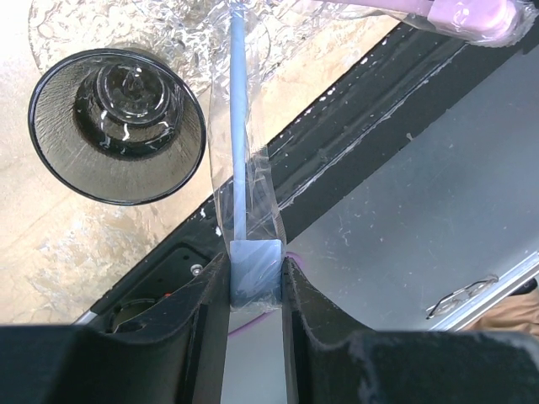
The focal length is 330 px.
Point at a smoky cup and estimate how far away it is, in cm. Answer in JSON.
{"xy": [119, 126], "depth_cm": 24.1}
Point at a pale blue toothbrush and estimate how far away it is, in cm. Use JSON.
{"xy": [237, 126], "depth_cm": 15.4}
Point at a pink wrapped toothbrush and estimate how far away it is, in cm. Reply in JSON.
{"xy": [472, 14], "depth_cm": 12.1}
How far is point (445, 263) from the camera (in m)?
0.511
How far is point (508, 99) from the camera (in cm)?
37.1
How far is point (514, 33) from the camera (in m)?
0.123
